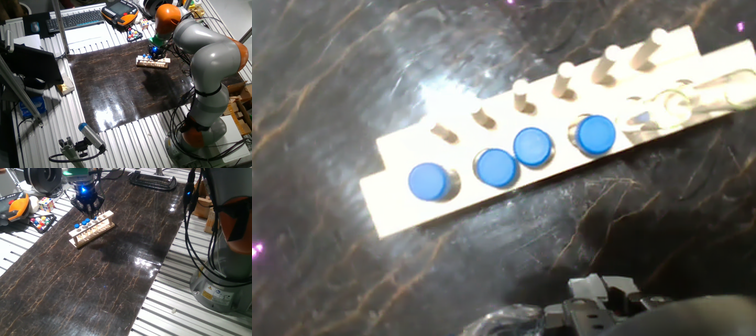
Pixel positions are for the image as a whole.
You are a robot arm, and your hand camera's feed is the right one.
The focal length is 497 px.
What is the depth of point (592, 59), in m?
0.367
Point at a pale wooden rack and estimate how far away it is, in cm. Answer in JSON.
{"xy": [399, 204], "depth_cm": 28.4}
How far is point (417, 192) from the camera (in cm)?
25.6
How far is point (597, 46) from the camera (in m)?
0.367
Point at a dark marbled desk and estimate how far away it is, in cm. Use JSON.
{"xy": [286, 100], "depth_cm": 36.5}
